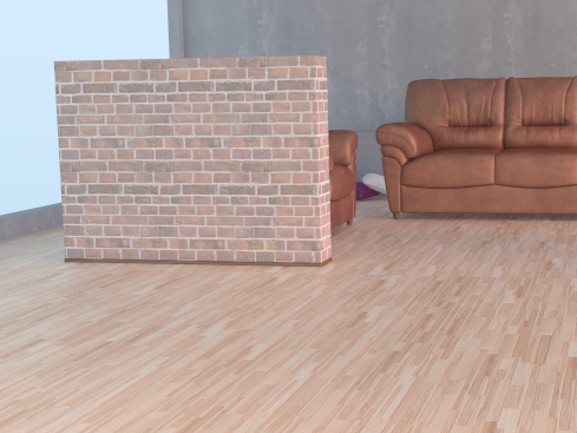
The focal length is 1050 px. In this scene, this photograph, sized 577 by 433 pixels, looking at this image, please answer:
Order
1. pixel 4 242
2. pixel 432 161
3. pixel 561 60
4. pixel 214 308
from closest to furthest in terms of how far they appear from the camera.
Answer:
pixel 214 308 → pixel 4 242 → pixel 432 161 → pixel 561 60

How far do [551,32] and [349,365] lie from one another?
566 cm

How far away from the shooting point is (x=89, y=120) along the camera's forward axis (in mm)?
5596

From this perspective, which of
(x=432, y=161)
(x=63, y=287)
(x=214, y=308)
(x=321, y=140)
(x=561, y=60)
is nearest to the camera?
(x=214, y=308)

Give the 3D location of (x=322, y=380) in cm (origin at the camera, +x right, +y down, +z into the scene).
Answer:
(11, 50, 322)

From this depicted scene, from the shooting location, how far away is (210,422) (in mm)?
2855

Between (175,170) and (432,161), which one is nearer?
(175,170)

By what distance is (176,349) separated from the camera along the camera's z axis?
3.69 meters

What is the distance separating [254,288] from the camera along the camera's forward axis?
15.7 feet

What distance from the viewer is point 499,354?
11.3 ft

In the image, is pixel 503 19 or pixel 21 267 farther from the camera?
pixel 503 19

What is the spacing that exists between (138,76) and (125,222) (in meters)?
0.76

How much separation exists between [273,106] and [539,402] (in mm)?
2741

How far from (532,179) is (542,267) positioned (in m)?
1.82

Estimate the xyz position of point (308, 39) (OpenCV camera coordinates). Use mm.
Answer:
(175, -1505, 8943)

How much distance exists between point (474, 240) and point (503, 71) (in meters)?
2.85

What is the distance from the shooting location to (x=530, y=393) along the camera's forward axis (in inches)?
117

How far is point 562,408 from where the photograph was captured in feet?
9.28

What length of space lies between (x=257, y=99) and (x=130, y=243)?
1036 mm

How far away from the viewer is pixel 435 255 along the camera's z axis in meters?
5.55

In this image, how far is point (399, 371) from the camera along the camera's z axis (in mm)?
3289

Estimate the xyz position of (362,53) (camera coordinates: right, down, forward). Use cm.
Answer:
(63, -137, 882)

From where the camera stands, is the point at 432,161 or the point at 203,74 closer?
the point at 203,74
